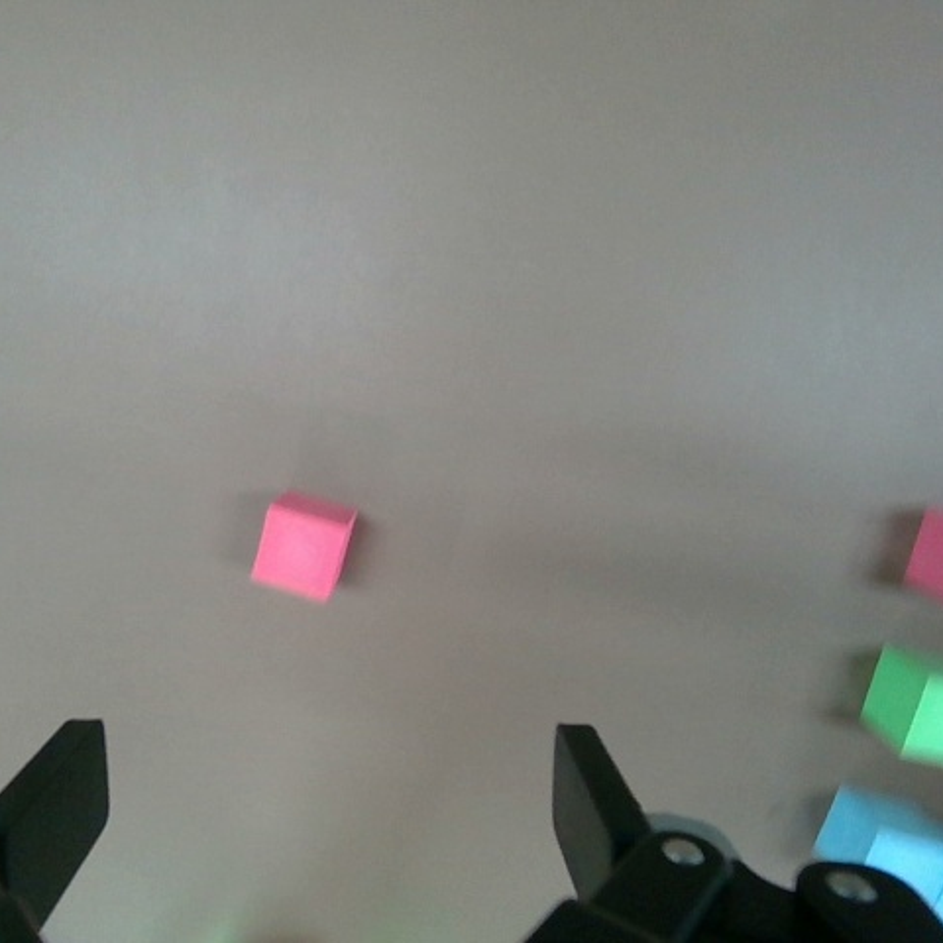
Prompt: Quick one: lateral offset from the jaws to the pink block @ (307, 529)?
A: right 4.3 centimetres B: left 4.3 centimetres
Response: B

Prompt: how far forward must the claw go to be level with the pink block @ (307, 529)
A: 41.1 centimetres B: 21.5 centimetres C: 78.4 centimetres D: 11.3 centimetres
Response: A

